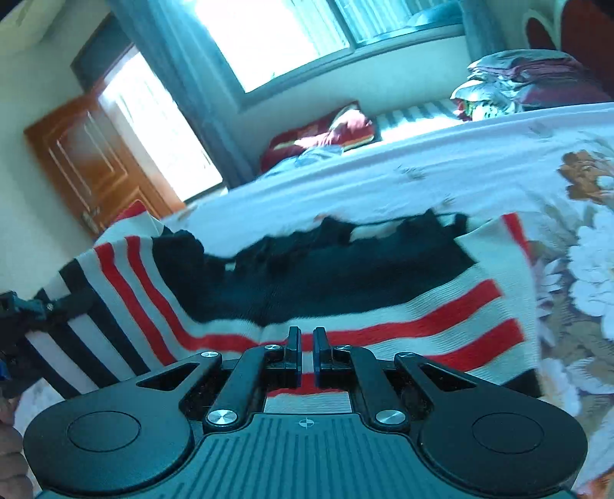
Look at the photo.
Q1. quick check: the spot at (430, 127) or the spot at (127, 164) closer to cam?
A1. The spot at (430, 127), it seems.

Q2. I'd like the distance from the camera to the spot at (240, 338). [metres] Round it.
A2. Close to 0.26 meters.

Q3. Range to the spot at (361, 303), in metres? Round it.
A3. Roughly 0.23 meters.

